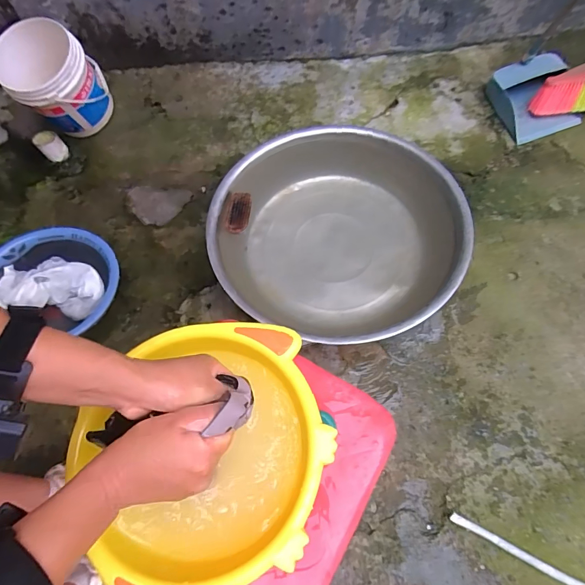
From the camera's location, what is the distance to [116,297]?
1059mm

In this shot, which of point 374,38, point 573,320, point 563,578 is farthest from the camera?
point 374,38

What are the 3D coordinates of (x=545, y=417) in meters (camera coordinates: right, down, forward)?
(0.596, 0.296, 0.904)

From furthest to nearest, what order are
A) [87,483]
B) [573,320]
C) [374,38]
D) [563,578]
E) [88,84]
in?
1. [374,38]
2. [88,84]
3. [573,320]
4. [563,578]
5. [87,483]

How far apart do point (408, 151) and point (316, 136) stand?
0.263 meters

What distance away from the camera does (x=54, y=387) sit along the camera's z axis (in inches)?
11.44

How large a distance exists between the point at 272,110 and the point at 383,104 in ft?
1.265

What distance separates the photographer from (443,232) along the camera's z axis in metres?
1.002

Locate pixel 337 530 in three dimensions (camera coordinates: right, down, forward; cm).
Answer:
(5.0, 26.2, 42.2)

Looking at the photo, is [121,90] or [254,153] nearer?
[254,153]

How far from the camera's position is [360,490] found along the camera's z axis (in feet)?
1.434

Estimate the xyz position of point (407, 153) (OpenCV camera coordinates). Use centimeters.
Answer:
(31.7, -38.4, 105.9)

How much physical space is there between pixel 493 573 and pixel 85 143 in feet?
5.527

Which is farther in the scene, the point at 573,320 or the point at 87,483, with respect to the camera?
the point at 573,320

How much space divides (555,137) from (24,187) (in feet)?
5.768

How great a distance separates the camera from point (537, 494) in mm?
840

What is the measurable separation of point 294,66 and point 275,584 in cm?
146.4

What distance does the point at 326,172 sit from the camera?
44.74 inches

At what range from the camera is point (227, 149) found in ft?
4.309

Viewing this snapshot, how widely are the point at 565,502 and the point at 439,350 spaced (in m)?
0.405

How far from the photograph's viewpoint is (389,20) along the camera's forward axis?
1.256 meters

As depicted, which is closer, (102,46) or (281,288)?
(281,288)

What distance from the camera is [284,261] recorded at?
1063 millimetres
